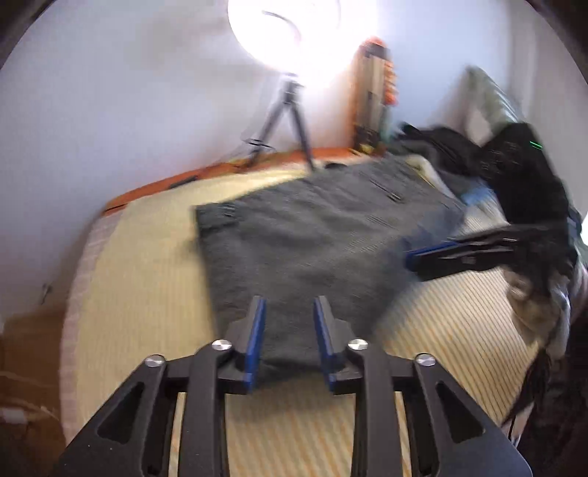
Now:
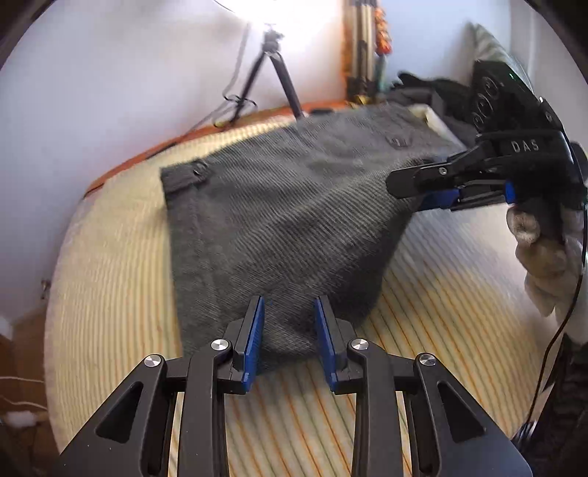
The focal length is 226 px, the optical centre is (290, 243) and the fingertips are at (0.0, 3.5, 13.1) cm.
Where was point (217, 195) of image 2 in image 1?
[246, 237]
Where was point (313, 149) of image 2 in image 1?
[327, 202]
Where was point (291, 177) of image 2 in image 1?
[308, 227]
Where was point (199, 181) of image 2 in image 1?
[230, 223]
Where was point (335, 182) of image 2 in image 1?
[345, 234]
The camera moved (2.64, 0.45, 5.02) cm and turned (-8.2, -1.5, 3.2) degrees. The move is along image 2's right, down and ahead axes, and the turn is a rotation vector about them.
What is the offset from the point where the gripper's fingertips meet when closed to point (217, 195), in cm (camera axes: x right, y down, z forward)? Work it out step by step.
Match in image 1: (246, 237)
Lens distortion: too large to triangulate
Depth ~ 21.7 cm
Right of the camera ~ -7.4 cm
Down from the camera ~ -5.0 cm
Offset = (right, down, depth) - fingertips = (-7.4, -5.0, 21.7) - (0.0, 3.5, 13.1) = (-7.4, -8.5, 8.6) cm
Would the fingertips close on that exact spot? no
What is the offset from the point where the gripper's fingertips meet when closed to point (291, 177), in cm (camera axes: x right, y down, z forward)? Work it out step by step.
Match in image 1: (308, 227)
Lens distortion: small
Without the rotation = (308, 227) rotated by (8.2, 1.5, -3.2) degrees = (313, 193)
Shift in x = 313 - 291 = 22 px
Pixels from centre = 313 - 290 = 23 px
Depth = (focal length * move right - pixels from centre * move ahead) / shift = (226 * 2.64 - 23 * 5.02) / 22 = (596.64 - 115.46) / 22 = 481.18 / 22 = 21.9 cm
Right of the camera ~ 0.2 cm
Down from the camera ~ -6.7 cm
Offset = (right, down, depth) - fingertips = (0.2, -6.7, 21.9) - (0.0, 3.5, 13.1) = (0.2, -10.2, 8.8) cm
Would the fingertips close on that exact spot? no
